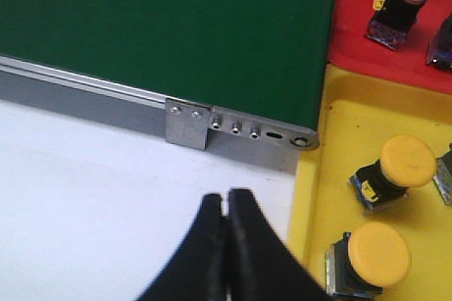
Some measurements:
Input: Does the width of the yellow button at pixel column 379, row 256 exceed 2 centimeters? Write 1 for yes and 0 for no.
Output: 1
